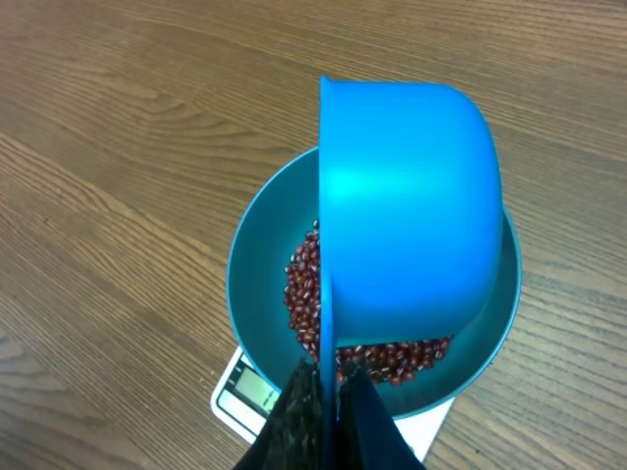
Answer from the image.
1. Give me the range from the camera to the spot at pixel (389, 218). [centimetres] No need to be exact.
9
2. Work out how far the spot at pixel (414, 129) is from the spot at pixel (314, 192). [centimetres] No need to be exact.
20
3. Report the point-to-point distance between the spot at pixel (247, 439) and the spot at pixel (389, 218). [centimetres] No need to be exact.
27
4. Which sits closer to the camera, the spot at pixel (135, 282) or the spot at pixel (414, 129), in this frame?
spot at pixel (414, 129)
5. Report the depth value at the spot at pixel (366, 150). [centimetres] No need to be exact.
10
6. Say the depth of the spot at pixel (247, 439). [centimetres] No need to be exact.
31
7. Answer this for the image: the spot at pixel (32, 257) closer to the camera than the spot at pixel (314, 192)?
no
